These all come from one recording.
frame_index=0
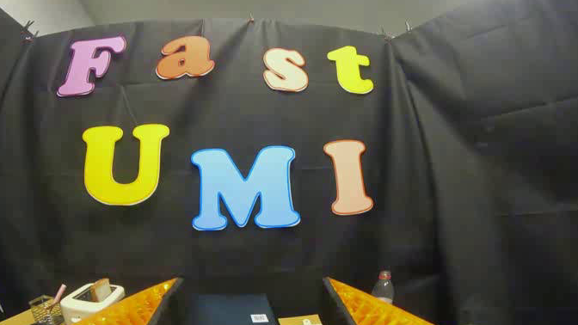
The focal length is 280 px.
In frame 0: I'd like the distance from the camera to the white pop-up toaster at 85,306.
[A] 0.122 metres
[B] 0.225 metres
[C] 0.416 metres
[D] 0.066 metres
[C] 0.416 metres

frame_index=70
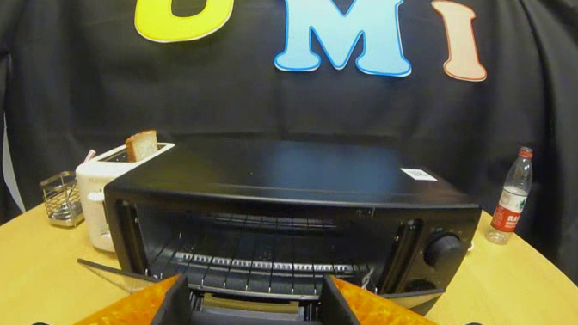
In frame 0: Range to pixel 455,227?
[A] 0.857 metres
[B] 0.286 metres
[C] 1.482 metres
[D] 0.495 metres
[A] 0.857 metres

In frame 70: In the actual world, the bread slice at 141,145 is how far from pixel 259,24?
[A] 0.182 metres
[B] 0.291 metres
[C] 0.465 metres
[C] 0.465 metres

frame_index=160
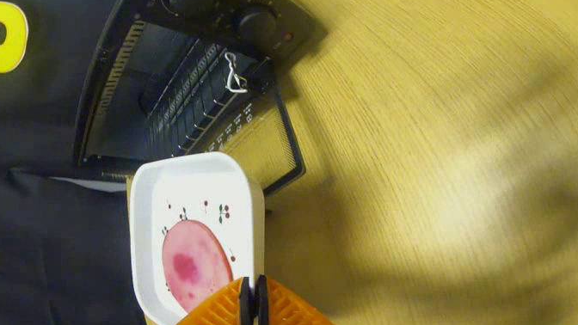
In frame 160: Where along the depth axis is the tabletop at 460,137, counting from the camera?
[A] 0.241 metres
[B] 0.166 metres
[B] 0.166 metres

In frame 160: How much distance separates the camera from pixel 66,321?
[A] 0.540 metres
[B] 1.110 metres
[A] 0.540 metres

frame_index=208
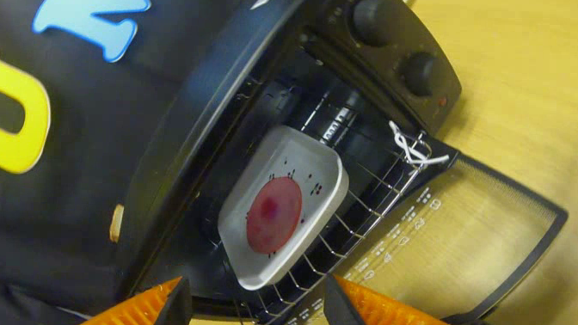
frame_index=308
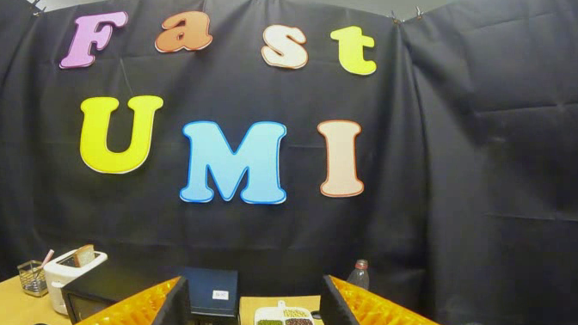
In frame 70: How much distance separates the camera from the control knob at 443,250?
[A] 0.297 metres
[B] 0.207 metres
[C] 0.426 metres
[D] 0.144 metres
[B] 0.207 metres

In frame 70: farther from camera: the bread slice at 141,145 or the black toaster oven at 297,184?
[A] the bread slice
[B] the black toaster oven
[A] the bread slice

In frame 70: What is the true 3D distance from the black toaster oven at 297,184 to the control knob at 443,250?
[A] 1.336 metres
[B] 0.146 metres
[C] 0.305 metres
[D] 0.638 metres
[B] 0.146 metres

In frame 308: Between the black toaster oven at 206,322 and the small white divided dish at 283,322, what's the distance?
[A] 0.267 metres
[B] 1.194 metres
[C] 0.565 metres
[A] 0.267 metres

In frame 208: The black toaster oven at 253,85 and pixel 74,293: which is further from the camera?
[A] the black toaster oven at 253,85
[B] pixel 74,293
[B] pixel 74,293

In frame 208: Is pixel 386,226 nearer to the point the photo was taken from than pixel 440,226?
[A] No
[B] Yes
[A] No

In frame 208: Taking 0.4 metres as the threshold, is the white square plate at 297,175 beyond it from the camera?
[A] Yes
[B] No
[B] No

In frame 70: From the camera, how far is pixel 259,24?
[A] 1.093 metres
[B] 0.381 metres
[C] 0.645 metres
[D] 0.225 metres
[C] 0.645 metres

